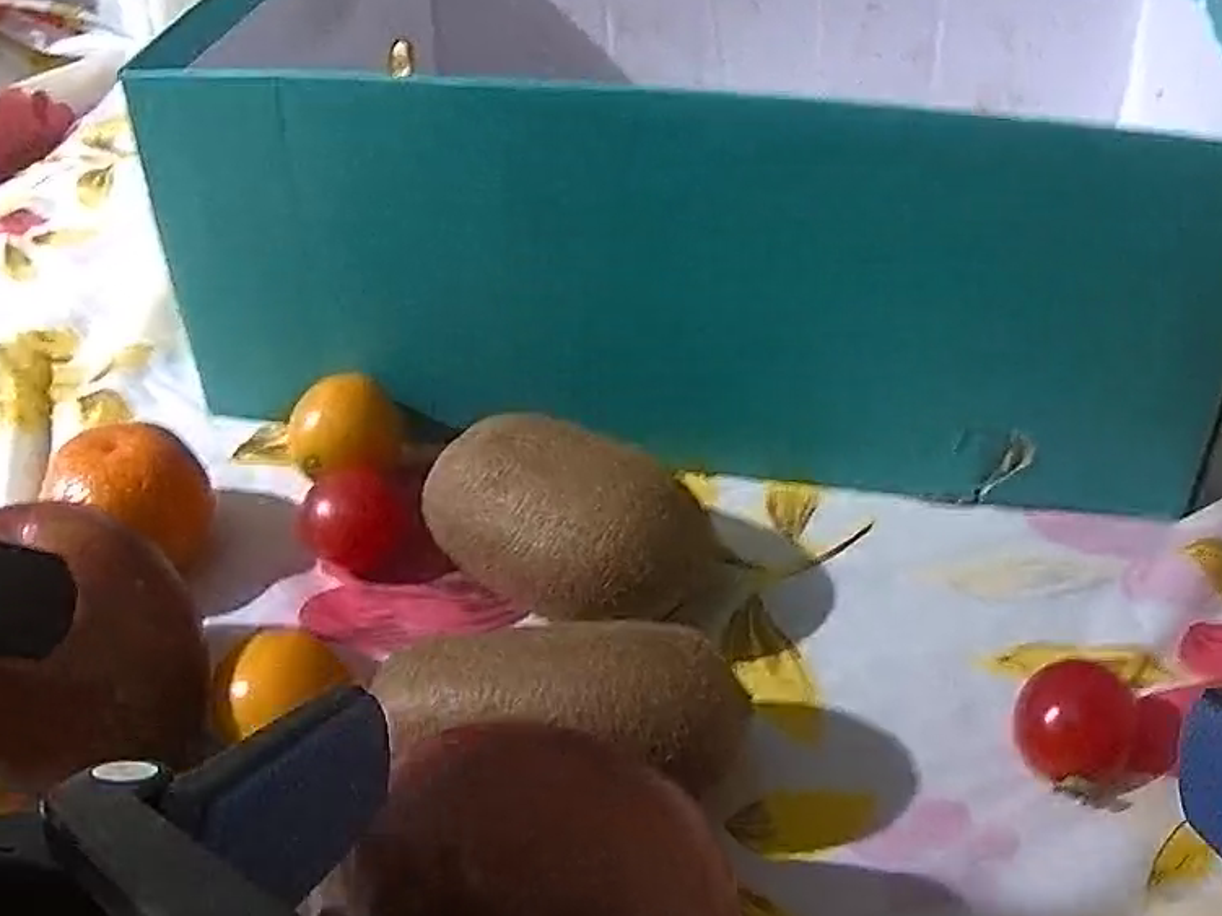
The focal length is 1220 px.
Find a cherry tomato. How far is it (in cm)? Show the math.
Position in the image: (1074, 715)
Endpoints: (1012, 723), (1136, 718)
Size in pixels = √((1136 − 1012)² + (723 − 718)²) = 124 px
Actual size ≈ 2.5 cm
Distance from the camera = focal length × actual size ÷ size in pixels = 1220 × 2.5 ÷ 124 = 24.6 cm
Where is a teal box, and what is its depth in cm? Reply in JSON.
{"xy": [749, 178], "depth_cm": 25.8}
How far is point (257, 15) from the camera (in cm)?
33.6
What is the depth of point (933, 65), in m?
0.445
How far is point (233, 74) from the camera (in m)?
0.262
